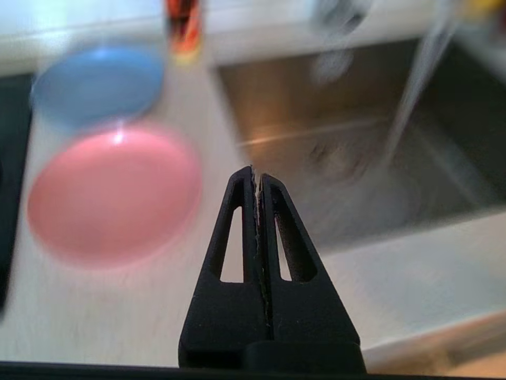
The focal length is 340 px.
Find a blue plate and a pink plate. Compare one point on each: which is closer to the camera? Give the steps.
Blue plate: at (100, 86), depth ≈ 55.6 cm
Pink plate: at (114, 198), depth ≈ 42.6 cm
Compare the depths: 42.6 < 55.6
Answer: pink plate
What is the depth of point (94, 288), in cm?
35.4
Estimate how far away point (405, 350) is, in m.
0.34
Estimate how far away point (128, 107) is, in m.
0.52
